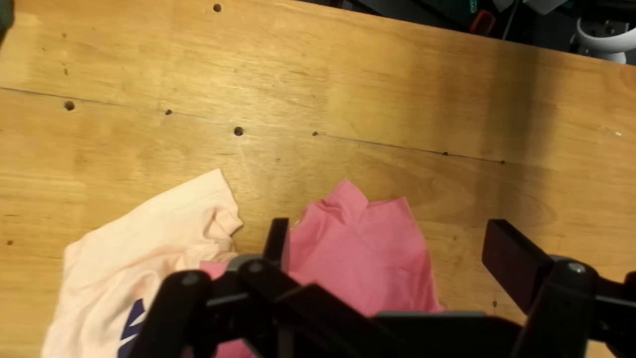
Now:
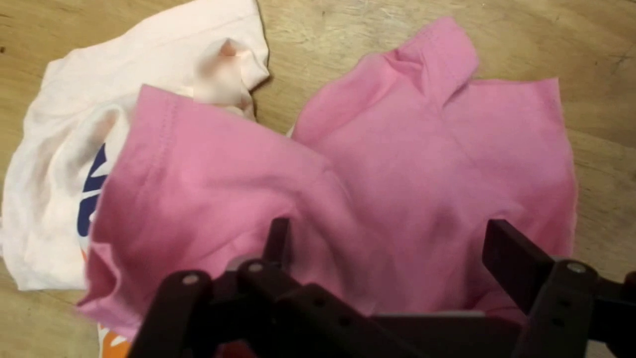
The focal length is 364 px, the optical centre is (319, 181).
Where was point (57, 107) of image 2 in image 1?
[86, 279]
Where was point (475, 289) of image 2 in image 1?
hidden
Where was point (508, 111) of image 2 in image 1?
[387, 220]
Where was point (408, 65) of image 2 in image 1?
[332, 209]
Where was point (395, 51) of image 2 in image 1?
[322, 201]
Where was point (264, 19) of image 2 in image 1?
[231, 188]
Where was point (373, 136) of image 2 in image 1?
[324, 253]
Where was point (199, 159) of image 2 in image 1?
hidden
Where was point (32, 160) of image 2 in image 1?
[71, 327]
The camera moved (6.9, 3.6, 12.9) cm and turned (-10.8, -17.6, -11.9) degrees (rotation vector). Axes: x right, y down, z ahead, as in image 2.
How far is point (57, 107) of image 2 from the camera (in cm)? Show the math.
Same point in image 1: (86, 279)
Lens distortion: small
With the camera's turn undone = (86, 279) rotated by (10.8, 17.6, 11.9) degrees = (218, 168)
Disparity in x = 218 − 57 = 161 px
Pixels from centre = 218 − 319 = -101 px
Depth = (focal length × move right − pixels from centre × move ahead) ÷ disparity = (364 × 6.9 − (-101) × 12.9) ÷ 161 = (2511.6 − (-1302.9)) ÷ 161 = 3814.5 ÷ 161 = 23.7 cm
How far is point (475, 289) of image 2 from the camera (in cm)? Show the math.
Same point in image 1: hidden, so can't triangulate
Depth ≈ 17.4 cm
